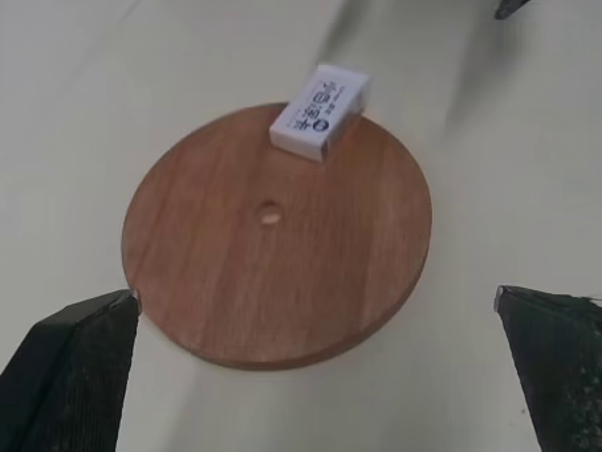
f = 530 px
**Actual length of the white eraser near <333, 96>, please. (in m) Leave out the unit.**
0.052

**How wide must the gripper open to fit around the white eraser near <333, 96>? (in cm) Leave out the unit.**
2.9

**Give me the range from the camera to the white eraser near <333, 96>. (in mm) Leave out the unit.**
250

